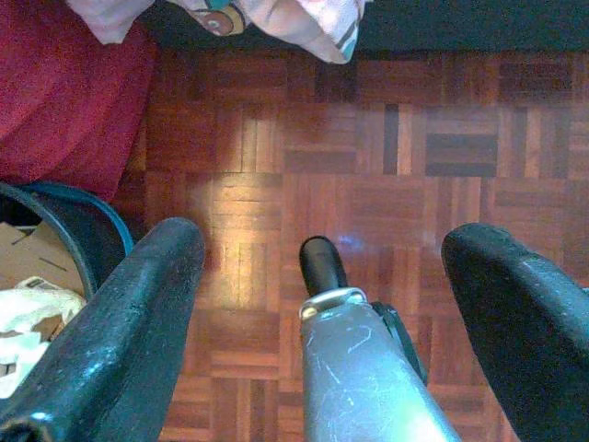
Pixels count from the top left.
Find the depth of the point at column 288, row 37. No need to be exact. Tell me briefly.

423 mm, roughly.

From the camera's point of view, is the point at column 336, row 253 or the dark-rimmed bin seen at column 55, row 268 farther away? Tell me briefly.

The point at column 336, row 253, I'd say.

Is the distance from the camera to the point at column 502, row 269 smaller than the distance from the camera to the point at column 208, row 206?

yes

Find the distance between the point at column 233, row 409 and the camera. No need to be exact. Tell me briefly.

Looks like 690 mm.

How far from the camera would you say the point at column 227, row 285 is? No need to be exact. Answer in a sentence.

The depth is 680 mm.

